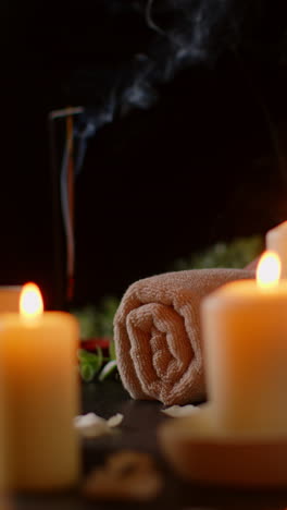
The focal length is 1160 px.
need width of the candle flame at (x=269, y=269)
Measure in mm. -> 14mm.
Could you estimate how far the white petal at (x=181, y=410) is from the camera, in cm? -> 95.9cm.
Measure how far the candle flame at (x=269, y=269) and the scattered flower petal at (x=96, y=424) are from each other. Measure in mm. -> 140mm.
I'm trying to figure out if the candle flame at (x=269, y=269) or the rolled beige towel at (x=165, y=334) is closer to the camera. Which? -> The candle flame.
